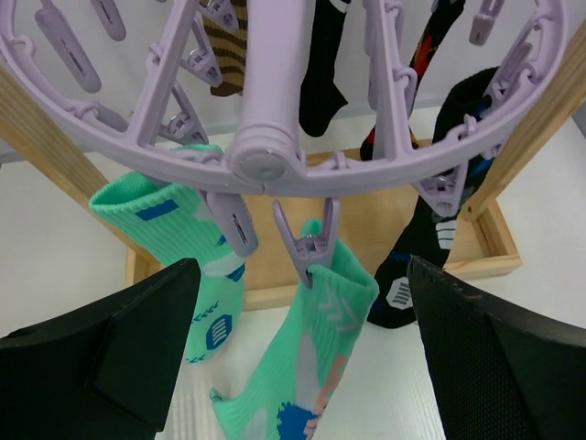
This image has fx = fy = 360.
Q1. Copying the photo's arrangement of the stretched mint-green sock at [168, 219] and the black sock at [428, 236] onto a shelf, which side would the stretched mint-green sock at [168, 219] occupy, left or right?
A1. left

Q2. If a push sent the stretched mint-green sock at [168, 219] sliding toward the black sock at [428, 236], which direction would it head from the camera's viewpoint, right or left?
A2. right

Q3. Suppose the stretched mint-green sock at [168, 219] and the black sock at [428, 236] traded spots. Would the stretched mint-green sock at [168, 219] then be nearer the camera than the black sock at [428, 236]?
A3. no

